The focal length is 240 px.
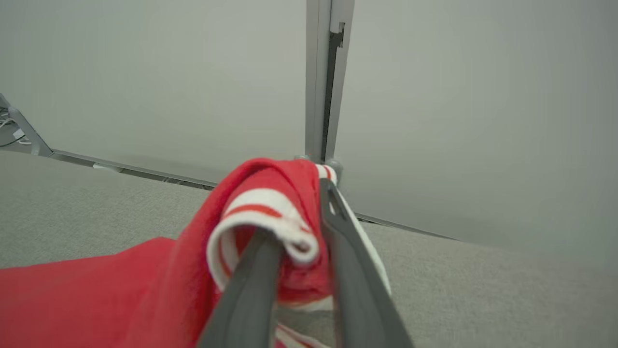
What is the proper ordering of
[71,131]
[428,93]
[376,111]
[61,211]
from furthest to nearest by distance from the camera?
1. [71,131]
2. [376,111]
3. [428,93]
4. [61,211]

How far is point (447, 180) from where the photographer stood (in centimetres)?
47.9

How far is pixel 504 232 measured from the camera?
20.83 inches

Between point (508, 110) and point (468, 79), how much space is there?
87 millimetres

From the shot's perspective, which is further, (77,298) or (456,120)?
(456,120)

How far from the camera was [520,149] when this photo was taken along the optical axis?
1.311 ft

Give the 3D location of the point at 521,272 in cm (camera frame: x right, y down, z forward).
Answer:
(22.6, 10.7, 23.8)

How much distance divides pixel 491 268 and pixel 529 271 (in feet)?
0.141

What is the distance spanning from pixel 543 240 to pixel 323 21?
0.663 metres

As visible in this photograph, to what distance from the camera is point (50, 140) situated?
769 millimetres

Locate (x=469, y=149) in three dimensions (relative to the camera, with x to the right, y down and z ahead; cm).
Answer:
(29.5, -4.0, 42.6)

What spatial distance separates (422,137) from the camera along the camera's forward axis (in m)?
0.436

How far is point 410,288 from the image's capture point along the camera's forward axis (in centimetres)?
21.7

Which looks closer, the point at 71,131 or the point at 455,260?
the point at 455,260

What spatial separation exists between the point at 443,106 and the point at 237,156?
0.455m

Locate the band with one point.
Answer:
(263, 212)

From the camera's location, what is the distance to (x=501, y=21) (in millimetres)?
301

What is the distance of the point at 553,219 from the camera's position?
470mm
